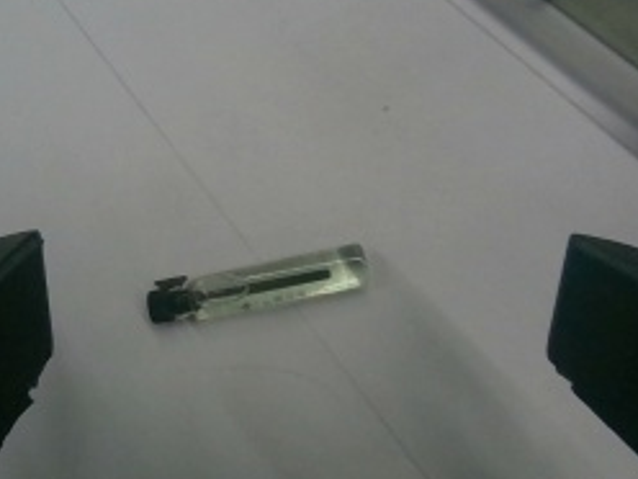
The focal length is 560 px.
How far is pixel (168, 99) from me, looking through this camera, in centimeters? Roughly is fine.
Somewhere near 16 cm.
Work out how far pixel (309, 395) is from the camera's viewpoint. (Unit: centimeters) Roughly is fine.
It's 13 cm away.
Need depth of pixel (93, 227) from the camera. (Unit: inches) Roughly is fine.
6 in or so.
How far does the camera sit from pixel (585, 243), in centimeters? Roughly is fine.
Approximately 9 cm.
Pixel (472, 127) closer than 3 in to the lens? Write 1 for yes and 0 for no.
0
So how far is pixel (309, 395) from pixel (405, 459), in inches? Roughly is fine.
Roughly 1 in.
